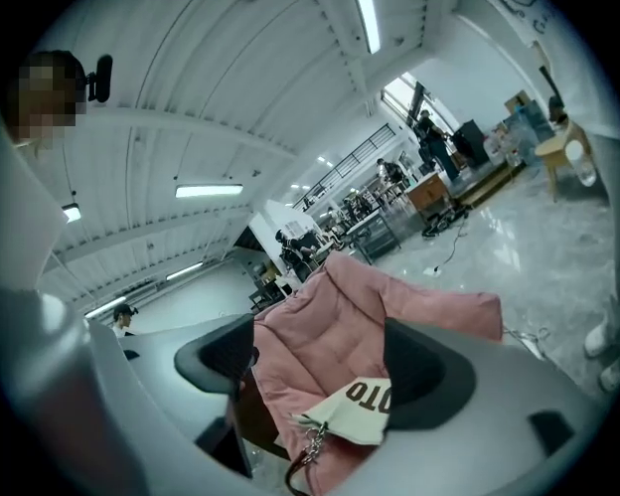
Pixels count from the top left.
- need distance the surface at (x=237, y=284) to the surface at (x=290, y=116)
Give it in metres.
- 4.34 m.
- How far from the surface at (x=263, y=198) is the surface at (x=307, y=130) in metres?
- 1.82 m.
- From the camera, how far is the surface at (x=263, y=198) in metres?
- 3.48 m.
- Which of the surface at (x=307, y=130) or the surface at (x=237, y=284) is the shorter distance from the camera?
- The surface at (x=307, y=130).
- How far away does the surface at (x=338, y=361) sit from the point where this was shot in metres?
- 0.50 m.
